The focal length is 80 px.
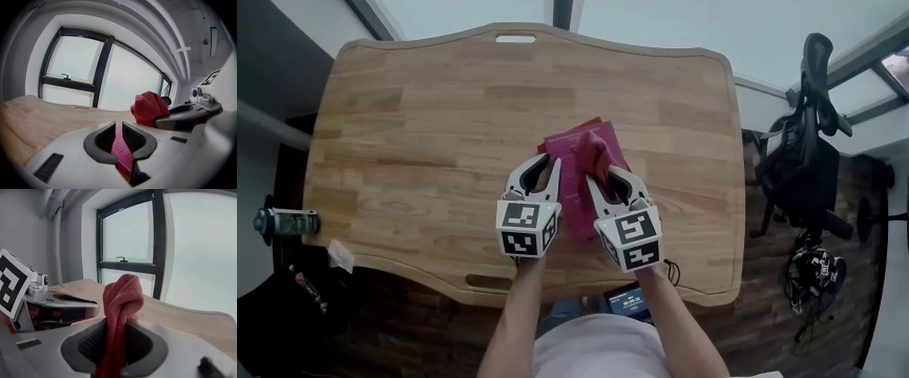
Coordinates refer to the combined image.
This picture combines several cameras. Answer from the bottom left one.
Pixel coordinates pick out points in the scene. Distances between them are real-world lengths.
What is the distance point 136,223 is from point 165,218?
360mm

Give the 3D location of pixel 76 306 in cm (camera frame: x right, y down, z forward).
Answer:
(-6.5, 3.7, 11.8)

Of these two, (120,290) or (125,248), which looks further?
(125,248)

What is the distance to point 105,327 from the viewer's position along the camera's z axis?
88 mm

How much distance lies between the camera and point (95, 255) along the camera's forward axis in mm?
1208

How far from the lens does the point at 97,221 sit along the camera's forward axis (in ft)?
3.407

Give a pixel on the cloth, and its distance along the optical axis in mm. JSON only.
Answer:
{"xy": [122, 293], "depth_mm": 99}

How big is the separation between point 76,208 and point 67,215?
42.5cm

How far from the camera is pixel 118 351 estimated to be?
83mm

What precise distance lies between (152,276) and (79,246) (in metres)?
1.017

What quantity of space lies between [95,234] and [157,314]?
1.289 m

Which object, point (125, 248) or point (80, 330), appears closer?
point (80, 330)

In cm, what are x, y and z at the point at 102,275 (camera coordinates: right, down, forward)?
(-26.2, -13.5, 134.8)

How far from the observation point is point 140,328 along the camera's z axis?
0.072 metres

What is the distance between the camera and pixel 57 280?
136.3cm

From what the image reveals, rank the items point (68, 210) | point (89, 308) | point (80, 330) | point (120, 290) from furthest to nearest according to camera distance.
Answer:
point (68, 210) > point (89, 308) > point (120, 290) > point (80, 330)

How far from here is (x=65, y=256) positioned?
1353 millimetres

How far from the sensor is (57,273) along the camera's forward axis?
130.3cm
